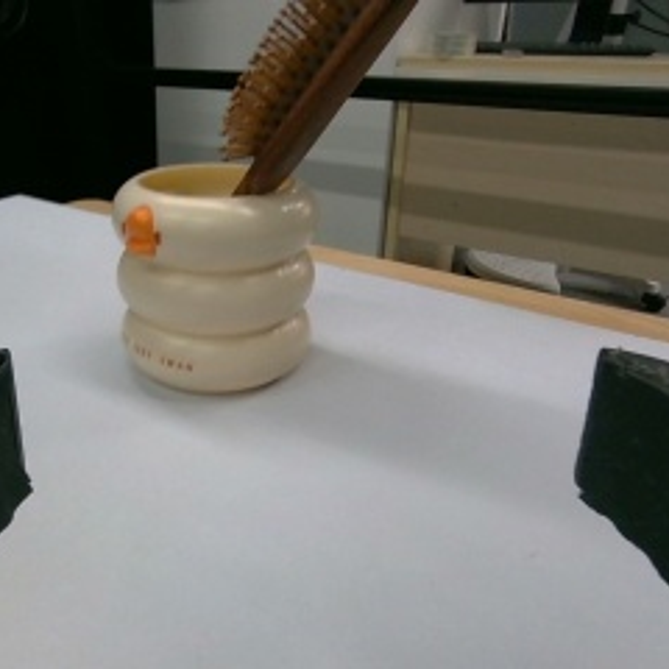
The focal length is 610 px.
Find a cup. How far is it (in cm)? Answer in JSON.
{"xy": [216, 266], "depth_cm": 27.3}
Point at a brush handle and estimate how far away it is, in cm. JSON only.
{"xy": [266, 168], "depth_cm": 26.6}
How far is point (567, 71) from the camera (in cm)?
115.2
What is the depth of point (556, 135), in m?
1.262
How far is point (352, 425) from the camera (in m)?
0.285
